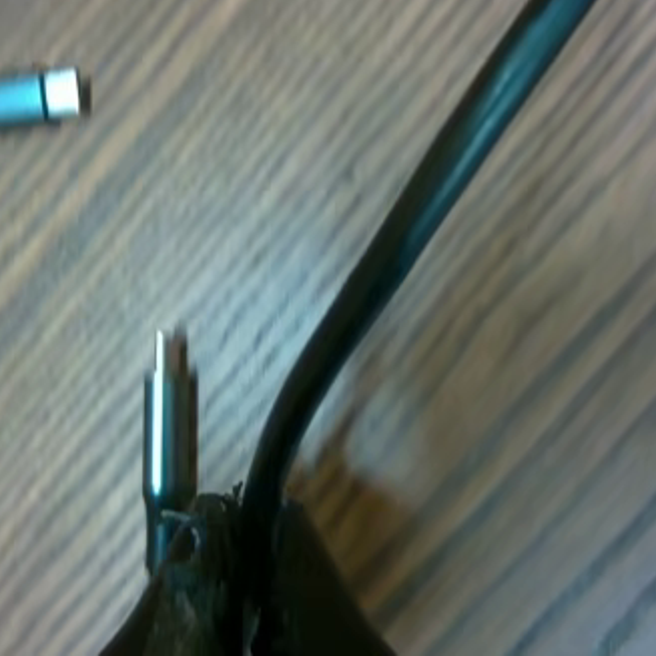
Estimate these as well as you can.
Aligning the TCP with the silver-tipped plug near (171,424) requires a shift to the left.
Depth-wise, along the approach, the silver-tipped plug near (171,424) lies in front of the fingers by 1.2 in.
